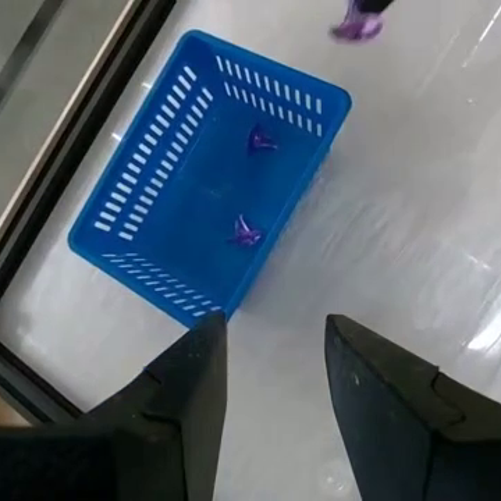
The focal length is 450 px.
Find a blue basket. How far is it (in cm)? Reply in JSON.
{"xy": [184, 180], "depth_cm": 31.6}
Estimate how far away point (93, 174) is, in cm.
34.3
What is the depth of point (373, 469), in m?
0.08
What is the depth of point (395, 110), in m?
0.29
